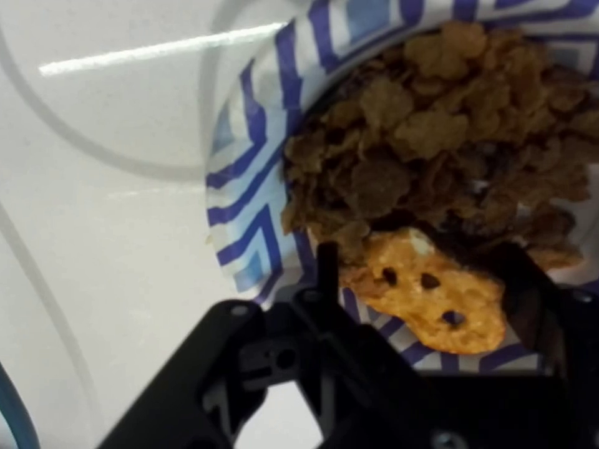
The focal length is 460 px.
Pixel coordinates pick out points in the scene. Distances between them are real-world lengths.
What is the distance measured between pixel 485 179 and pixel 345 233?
0.04 m

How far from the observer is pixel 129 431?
0.08 meters

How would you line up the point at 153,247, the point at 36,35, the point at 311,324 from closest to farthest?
the point at 311,324
the point at 36,35
the point at 153,247

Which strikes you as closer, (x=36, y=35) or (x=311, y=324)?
(x=311, y=324)

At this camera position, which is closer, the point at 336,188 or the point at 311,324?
the point at 311,324

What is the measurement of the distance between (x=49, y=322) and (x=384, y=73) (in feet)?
0.75

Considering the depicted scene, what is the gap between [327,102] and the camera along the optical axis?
0.13m

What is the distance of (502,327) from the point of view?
5.60 inches

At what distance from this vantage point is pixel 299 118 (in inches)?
5.11

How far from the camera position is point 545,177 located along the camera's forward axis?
0.13 metres

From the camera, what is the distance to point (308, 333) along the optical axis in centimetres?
11.1

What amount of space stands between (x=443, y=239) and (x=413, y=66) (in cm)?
5.4

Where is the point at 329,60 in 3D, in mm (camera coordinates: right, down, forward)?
(7, -39, 109)

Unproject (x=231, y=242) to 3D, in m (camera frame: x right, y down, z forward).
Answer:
(-0.019, 0.005, 0.134)

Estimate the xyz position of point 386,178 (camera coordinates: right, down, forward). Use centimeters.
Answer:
(2.5, -1.4, 13.2)

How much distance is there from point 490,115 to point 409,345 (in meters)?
0.08

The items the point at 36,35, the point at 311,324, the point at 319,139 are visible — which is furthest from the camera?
the point at 36,35

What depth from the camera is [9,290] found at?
0.822 ft

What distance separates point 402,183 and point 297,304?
1.83 inches

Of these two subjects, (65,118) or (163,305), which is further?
(163,305)

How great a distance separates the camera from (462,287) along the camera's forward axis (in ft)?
0.46

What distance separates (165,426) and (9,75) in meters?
0.16

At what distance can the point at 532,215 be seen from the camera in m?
0.14
